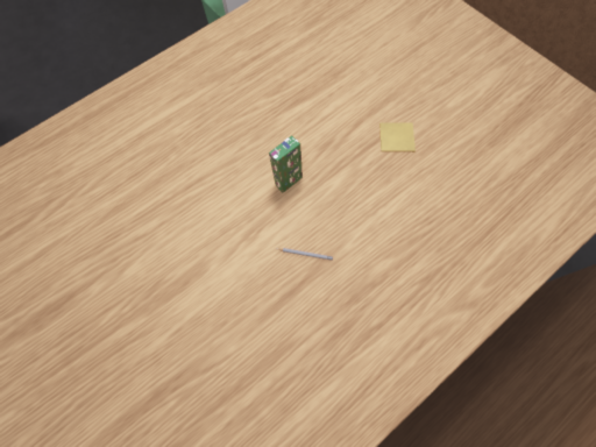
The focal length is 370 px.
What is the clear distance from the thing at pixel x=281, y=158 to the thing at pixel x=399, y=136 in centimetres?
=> 19cm
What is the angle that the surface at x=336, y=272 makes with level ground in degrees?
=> 0 degrees
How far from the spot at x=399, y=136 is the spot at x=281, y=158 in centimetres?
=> 31cm
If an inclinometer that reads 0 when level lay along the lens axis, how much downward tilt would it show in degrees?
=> 68 degrees
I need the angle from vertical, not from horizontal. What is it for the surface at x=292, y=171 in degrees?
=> 0 degrees
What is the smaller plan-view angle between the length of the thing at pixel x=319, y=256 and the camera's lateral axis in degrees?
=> 11 degrees
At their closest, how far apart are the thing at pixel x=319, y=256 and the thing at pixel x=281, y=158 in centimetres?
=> 13cm
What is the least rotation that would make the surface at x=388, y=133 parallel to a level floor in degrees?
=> 0 degrees
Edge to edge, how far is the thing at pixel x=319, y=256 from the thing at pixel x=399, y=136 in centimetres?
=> 27cm
